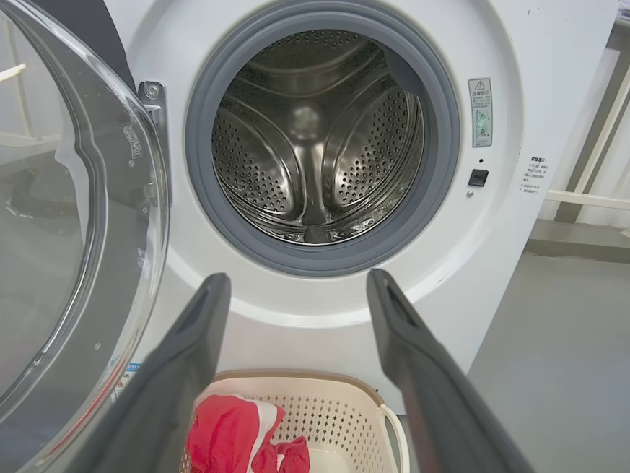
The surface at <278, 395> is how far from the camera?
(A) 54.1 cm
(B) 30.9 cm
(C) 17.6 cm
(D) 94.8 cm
A
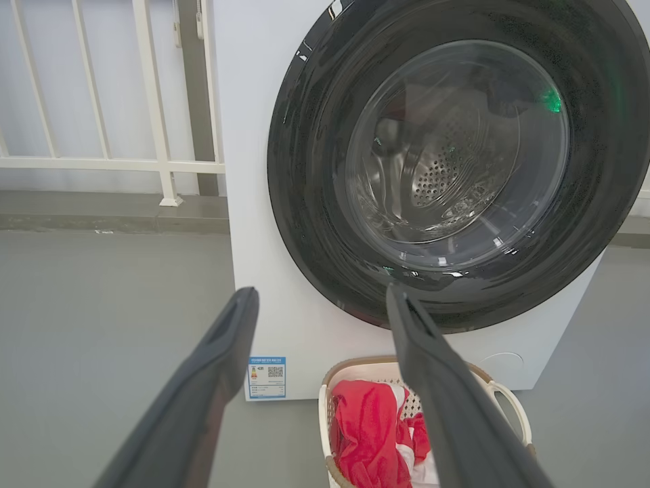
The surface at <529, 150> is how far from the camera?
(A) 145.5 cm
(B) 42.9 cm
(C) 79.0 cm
B
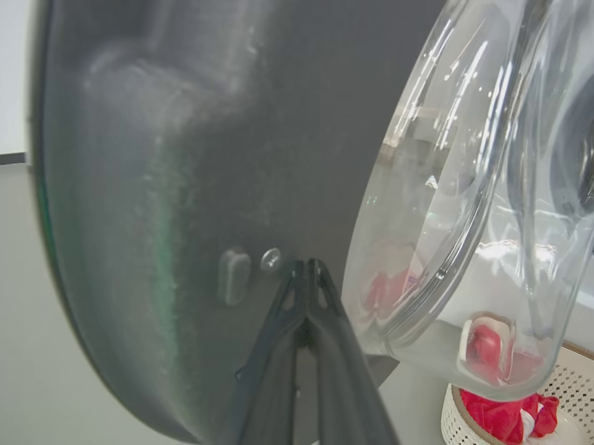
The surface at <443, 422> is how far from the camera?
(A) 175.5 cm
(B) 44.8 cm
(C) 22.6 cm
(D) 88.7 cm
B
